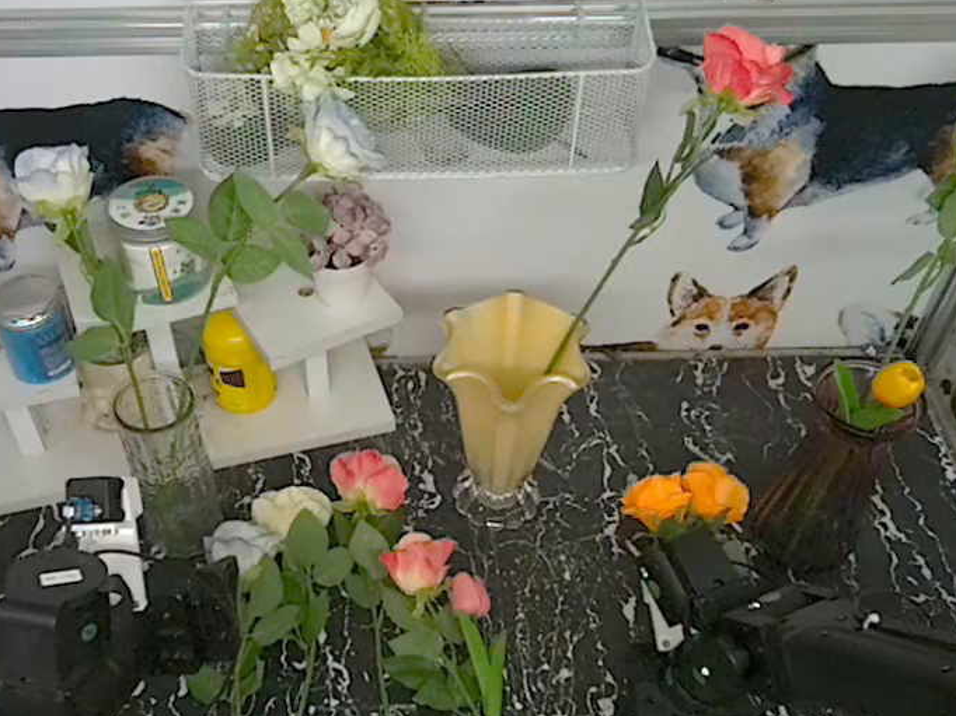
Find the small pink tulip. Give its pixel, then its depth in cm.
(473, 599), 99.5 cm
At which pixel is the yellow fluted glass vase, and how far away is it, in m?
(512, 363), 1.018 m
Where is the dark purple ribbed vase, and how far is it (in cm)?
(873, 404), 81.4 cm
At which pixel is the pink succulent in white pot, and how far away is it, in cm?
(341, 262), 100.7 cm
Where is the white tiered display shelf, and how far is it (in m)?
(23, 440), 1.124 m
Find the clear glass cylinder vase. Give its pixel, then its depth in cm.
(166, 451), 98.9 cm
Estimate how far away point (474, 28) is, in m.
0.931
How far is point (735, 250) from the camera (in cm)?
117.6
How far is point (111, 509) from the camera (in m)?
0.689
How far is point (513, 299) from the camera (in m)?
0.994
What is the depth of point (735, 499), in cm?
106.5
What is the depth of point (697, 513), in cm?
106.6
